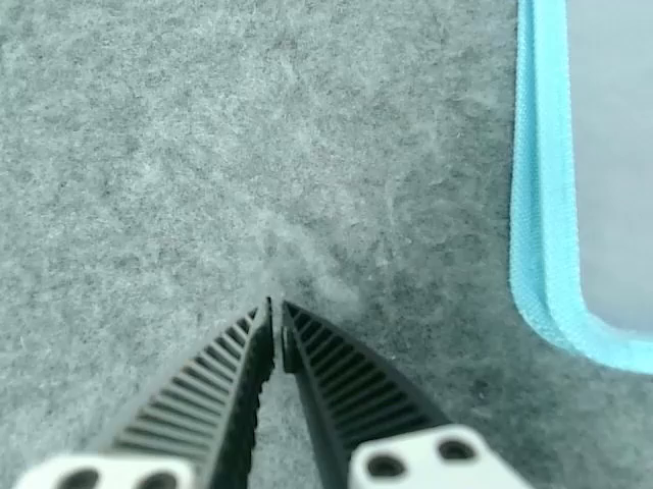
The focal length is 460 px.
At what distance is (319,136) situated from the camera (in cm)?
17.8

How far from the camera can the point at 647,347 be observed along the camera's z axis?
0.14m

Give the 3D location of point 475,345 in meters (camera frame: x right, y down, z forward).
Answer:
(0.049, 0.032, 0.149)

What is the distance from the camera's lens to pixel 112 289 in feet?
0.54

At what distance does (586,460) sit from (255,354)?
10.4 cm

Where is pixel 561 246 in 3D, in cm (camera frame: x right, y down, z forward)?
(7.3, 0.0, 14.2)

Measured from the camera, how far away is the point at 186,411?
9.0cm

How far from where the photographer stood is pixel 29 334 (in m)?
0.16

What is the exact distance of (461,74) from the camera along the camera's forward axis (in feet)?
0.60

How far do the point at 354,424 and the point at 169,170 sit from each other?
128mm

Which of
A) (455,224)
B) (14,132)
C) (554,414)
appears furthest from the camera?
(14,132)

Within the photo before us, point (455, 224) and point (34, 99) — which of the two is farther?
point (34, 99)

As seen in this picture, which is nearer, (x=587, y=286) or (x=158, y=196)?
(x=587, y=286)

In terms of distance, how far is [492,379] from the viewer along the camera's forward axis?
14.5 cm

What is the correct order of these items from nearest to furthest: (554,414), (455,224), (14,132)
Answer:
(554,414), (455,224), (14,132)

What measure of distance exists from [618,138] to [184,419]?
0.17m

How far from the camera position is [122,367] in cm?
15.4

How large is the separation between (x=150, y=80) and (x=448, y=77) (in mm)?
122

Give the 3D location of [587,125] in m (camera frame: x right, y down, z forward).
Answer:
(0.097, -0.045, 0.171)

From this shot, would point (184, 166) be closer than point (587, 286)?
No

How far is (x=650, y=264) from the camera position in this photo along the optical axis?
154 millimetres

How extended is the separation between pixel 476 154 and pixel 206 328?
4.55 inches

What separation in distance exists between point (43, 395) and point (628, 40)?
0.25m
